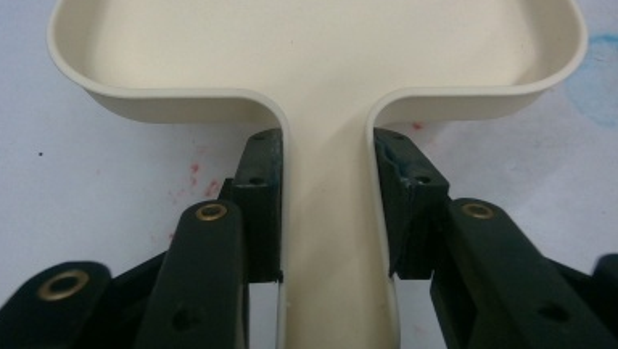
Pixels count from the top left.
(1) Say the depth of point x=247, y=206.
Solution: 6.8 centimetres
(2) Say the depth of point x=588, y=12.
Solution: 18.1 centimetres
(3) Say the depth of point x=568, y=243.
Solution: 15.3 centimetres
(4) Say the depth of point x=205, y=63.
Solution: 10.7 centimetres
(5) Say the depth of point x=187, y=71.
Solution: 10.6 centimetres
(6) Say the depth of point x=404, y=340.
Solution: 14.7 centimetres
